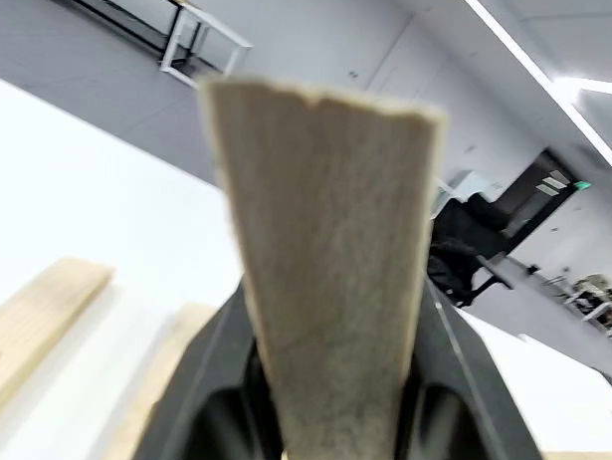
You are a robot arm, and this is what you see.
Q1. Depth to pixel (357, 393), please.
[1] 29mm [2] 55mm
A1. [2] 55mm

Q2. Need depth of pixel (357, 357) from the camera.
[1] 32mm [2] 12mm [3] 53mm [4] 20mm
A2. [3] 53mm

Q3. From this vantage point, how far off is pixel (332, 234)?
[1] 98mm [2] 47mm [3] 23mm
A3. [2] 47mm

Q4. How far is pixel (308, 102) from me, looking through this camera?
[1] 26mm [2] 41mm
A4. [2] 41mm

